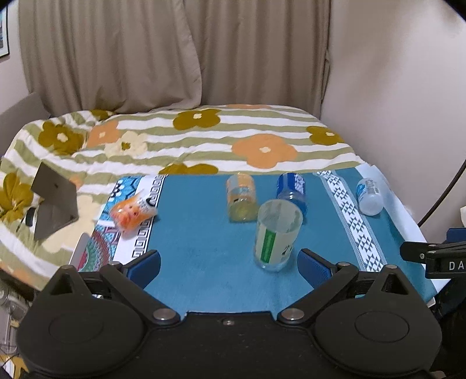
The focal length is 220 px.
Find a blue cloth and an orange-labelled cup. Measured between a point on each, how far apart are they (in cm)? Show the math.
Blue cloth: at (204, 248), depth ≈ 37.7 cm
Orange-labelled cup: at (242, 197), depth ≈ 38.6 cm
Gap in the image plane ≈ 11.2 cm
Depth gap = 38.6 − 37.7 = 0.9 cm
Distance = √(gap in the image plane² + depth gap²) = √(11.2² + 0.9²) = 11.2 cm
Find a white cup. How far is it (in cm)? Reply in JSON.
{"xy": [369, 197], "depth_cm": 40.1}
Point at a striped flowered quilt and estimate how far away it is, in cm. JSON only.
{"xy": [204, 137], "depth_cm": 101.3}
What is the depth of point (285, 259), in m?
0.320
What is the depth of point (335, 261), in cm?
35.0
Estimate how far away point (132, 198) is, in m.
0.384
